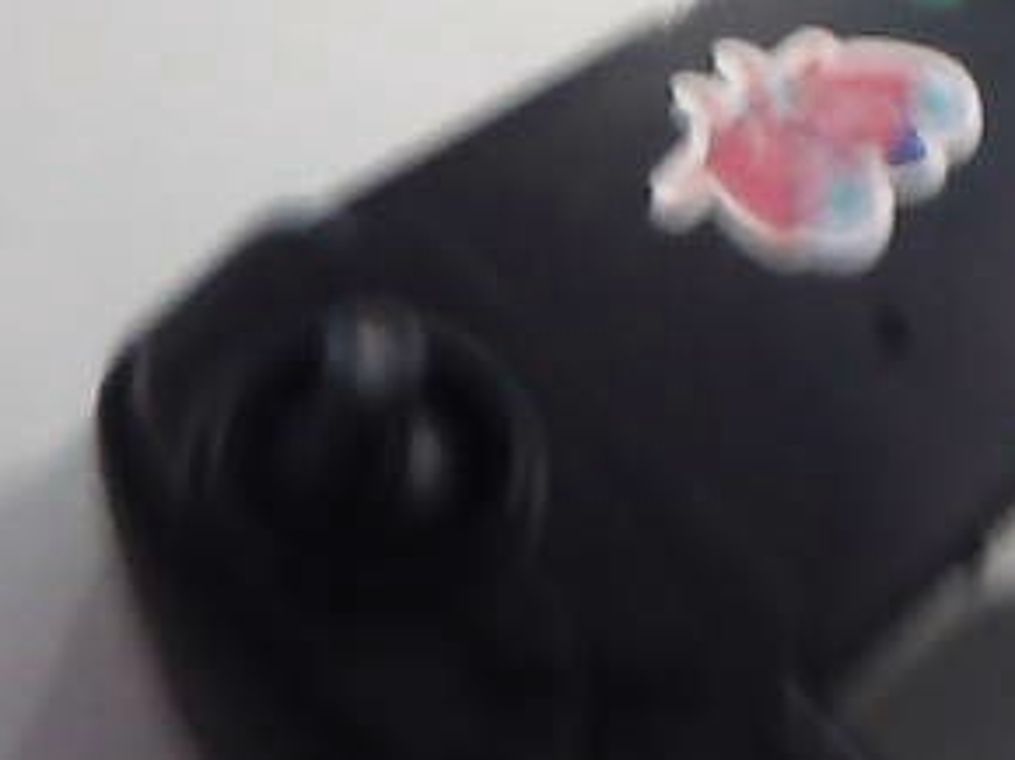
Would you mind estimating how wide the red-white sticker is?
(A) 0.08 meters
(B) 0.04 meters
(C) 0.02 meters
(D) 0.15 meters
B
